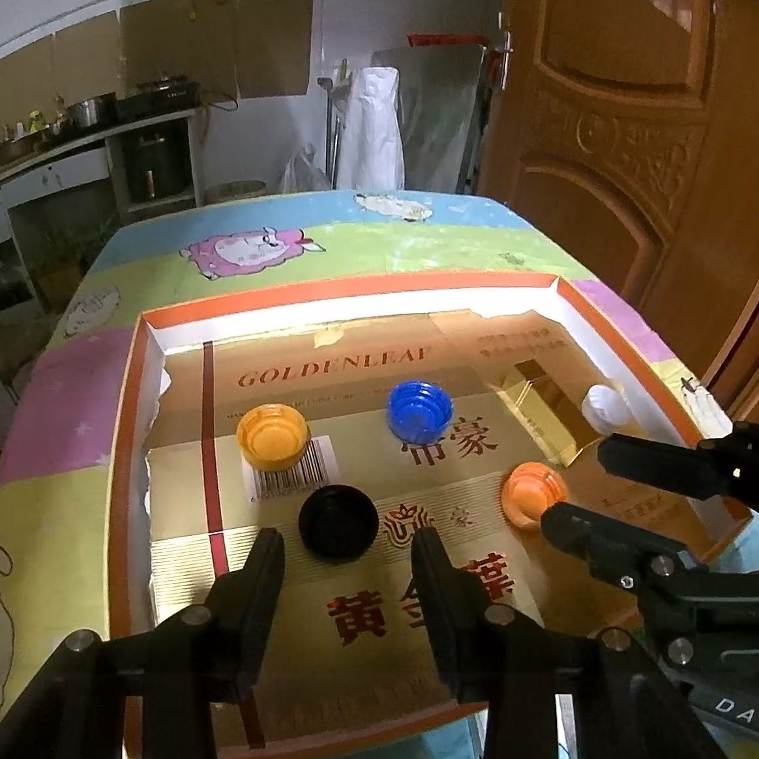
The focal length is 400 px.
I'd like to know the width of the yellow-orange cap at (274, 430). I need it in centimeters. Leave out the unit. 3.1
How broad is the black cap at (339, 516)? I need it in centimeters. Leave out the unit. 3.0
How wide is the blue cap at (418, 407), so I know how far to open the claw? I need it in centimeters. Leave out the unit. 3.1
Kindly provide the distance between the blue cap at (418, 407) and the yellow-orange cap at (274, 430). I need it in centimeters. Leave out the unit. 6.7
